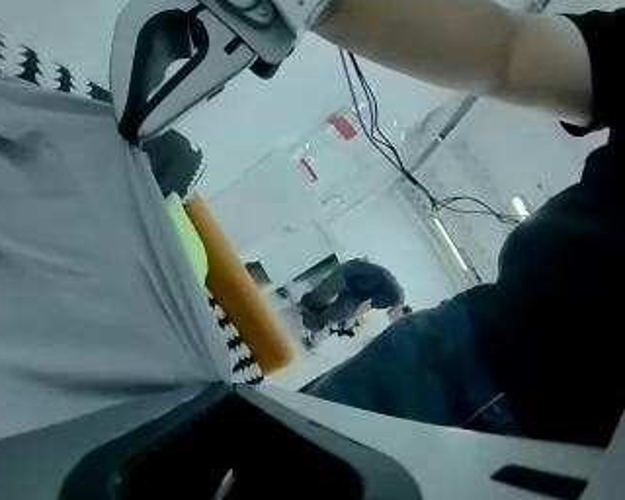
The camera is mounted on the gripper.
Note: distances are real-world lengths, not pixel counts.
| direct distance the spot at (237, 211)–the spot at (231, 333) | 57.9 cm |
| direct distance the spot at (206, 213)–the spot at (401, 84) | 120.7 cm |
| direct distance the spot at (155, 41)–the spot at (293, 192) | 102.3 cm |
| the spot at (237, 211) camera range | 120.7 cm |
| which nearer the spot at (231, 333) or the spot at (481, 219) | The spot at (231, 333) |
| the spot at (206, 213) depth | 87.2 cm |
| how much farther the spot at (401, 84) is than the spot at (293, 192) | 23.9 cm |
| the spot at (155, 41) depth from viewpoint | 16.0 cm |
